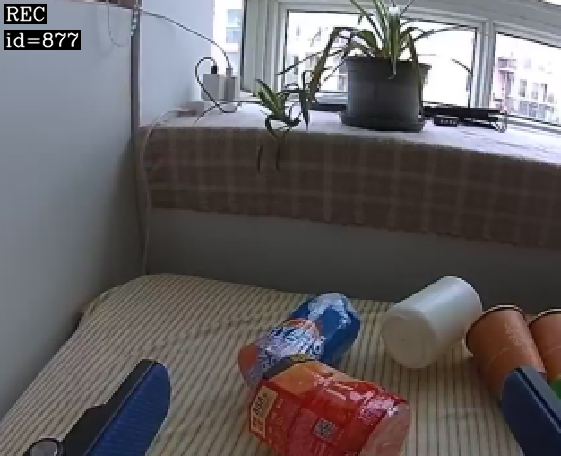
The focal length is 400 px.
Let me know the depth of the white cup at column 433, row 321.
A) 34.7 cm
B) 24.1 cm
A

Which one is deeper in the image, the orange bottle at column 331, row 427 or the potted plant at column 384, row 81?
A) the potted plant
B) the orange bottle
A

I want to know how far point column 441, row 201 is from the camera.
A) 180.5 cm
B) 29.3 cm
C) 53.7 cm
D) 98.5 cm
C

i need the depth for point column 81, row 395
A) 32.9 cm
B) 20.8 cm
A

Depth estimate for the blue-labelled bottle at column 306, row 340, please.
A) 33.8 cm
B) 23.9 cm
A

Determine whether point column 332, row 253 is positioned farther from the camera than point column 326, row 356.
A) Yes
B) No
A

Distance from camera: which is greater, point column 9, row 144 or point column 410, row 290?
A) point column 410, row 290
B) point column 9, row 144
A

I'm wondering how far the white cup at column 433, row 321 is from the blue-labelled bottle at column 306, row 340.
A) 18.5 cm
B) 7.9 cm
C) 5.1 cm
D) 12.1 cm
D

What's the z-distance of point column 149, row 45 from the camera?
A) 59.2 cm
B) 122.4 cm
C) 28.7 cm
A

